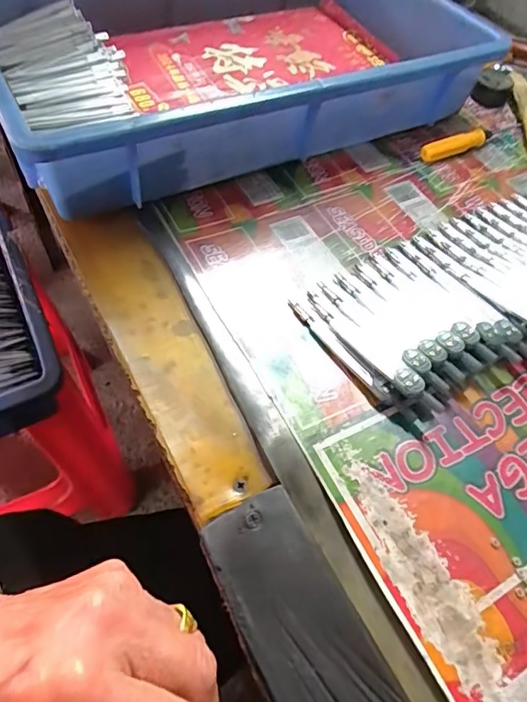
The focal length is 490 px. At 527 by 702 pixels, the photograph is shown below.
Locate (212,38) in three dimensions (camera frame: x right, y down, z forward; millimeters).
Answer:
(-54, -332, 506)

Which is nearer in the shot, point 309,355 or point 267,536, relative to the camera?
point 267,536

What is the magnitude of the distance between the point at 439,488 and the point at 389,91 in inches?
12.20

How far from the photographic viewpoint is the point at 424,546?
0.263 m

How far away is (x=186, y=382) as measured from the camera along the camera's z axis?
300 mm

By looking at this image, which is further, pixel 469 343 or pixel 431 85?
pixel 431 85

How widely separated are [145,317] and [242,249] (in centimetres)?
9.2

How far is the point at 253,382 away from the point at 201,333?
0.165 ft

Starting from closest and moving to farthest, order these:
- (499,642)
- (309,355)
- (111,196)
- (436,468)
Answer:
1. (499,642)
2. (436,468)
3. (309,355)
4. (111,196)

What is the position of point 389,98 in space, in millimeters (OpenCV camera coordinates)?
(105, -210, 400)

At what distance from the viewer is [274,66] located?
50.1cm

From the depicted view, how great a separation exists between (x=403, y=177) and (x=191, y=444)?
301 millimetres

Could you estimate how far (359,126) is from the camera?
41.4 cm

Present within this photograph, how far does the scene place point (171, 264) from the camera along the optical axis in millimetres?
347

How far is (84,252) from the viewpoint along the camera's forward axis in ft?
1.163

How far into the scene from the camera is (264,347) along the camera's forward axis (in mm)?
315

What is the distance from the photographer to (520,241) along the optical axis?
0.376 metres

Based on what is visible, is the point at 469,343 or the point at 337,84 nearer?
the point at 469,343

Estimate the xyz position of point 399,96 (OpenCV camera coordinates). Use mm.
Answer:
(114, -214, 404)

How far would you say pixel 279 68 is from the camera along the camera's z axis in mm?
501

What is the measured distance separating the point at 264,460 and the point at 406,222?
23.7cm

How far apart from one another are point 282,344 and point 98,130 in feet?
0.570

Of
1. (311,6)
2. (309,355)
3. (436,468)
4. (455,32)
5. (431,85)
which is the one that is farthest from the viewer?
(311,6)
